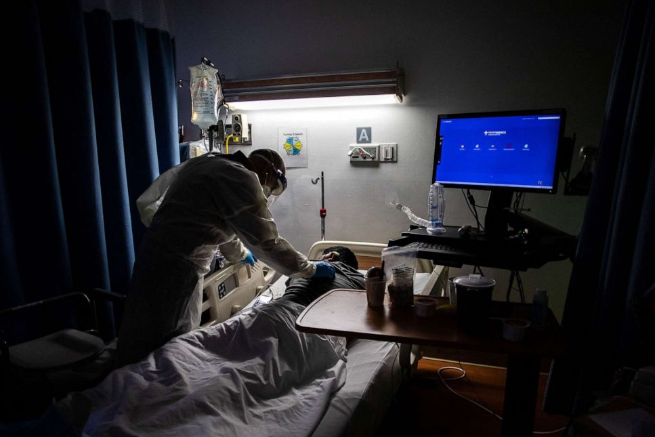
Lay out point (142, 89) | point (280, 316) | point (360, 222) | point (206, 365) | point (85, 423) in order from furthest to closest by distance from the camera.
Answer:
point (360, 222)
point (142, 89)
point (280, 316)
point (206, 365)
point (85, 423)

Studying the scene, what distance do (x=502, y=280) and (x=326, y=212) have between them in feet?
4.14

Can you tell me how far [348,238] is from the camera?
2.83 metres

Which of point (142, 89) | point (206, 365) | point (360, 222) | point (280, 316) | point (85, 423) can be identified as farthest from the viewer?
point (360, 222)

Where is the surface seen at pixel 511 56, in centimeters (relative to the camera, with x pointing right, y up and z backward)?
(110, 97, -234)

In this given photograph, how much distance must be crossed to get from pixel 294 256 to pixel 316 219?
111 centimetres

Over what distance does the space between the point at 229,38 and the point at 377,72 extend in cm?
121

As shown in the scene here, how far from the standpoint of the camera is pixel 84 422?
102 centimetres

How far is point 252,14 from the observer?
2769 mm

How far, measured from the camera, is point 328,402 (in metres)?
1.27

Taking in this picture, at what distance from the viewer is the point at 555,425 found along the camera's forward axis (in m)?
1.88

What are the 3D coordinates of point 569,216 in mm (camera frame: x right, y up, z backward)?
(1445, 11, -2341)

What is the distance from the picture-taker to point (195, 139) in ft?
9.97

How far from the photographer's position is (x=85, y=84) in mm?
1851

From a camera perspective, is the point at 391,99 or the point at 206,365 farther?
the point at 391,99

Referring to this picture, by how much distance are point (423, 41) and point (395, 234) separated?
49.7 inches

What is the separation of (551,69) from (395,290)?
1841mm

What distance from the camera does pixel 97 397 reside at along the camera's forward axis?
3.55 ft

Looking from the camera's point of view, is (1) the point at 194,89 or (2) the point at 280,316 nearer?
(2) the point at 280,316

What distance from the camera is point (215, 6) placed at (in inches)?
112

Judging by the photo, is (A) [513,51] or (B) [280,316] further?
(A) [513,51]

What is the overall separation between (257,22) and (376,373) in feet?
8.10

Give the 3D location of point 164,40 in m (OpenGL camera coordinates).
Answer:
(-1.02, 1.11, -2.43)
